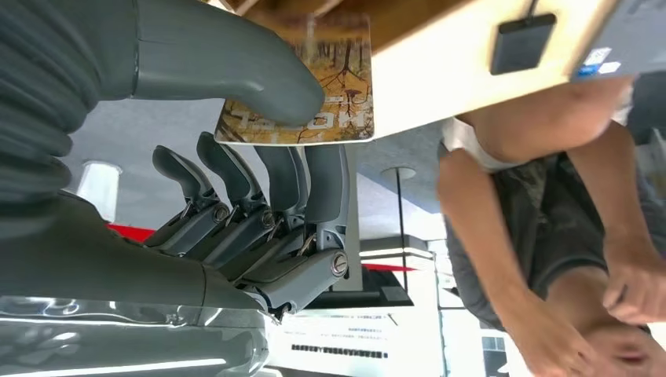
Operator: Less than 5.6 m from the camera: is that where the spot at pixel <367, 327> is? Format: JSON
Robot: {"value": true}
